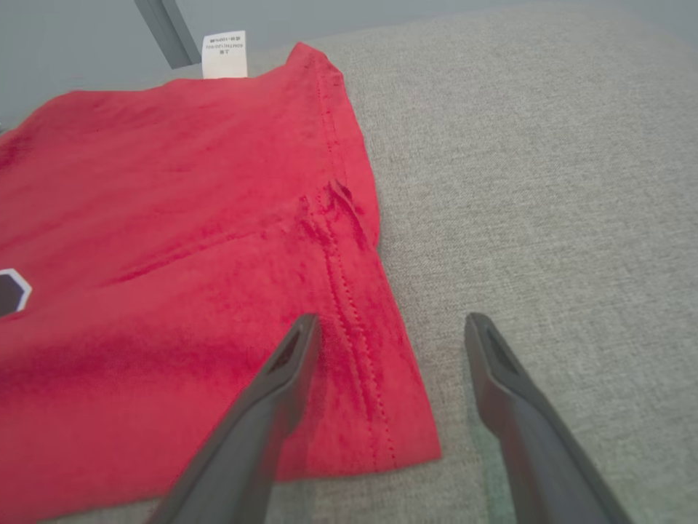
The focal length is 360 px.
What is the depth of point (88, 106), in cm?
20.3
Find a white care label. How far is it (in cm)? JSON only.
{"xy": [224, 54], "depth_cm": 21.0}
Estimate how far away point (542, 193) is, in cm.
14.3
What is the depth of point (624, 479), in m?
0.09
